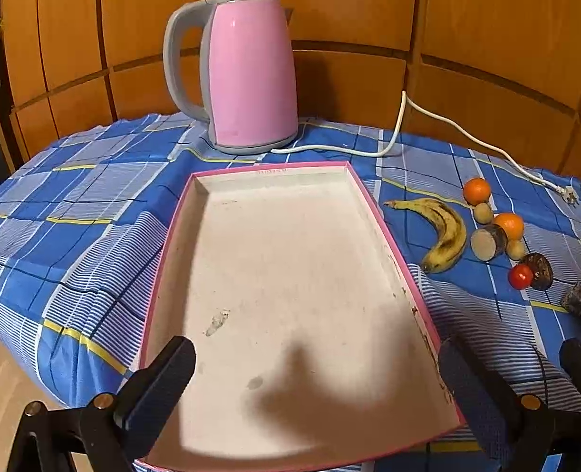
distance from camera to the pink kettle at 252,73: 35.1 cm
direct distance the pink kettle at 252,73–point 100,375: 37.9 cm
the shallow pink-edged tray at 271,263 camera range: 25.2 cm
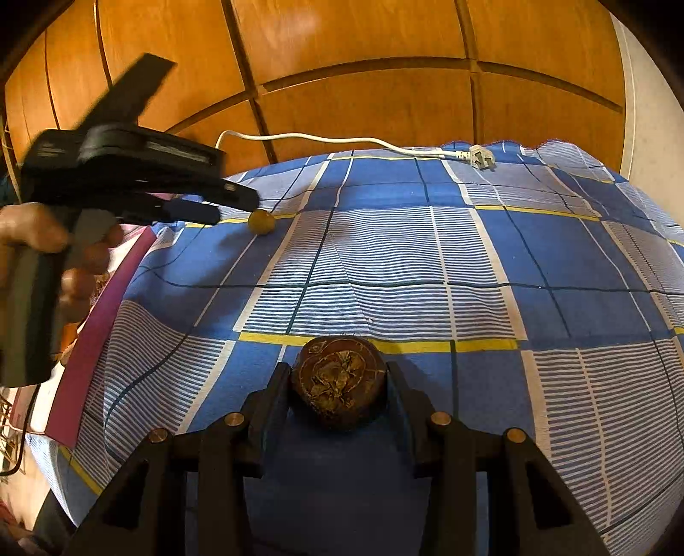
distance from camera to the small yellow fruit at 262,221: 23.9 cm
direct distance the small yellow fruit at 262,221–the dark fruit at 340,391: 19.4 cm
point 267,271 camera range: 20.3 cm
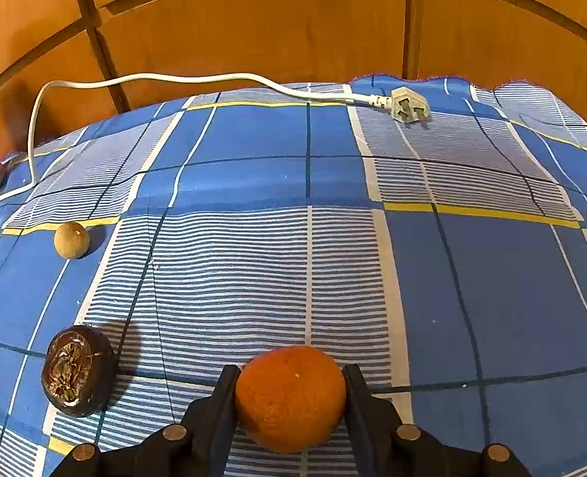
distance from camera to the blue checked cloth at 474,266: 14.8 cm
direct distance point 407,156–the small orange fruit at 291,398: 19.2 cm
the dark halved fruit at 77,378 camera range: 10.1 cm
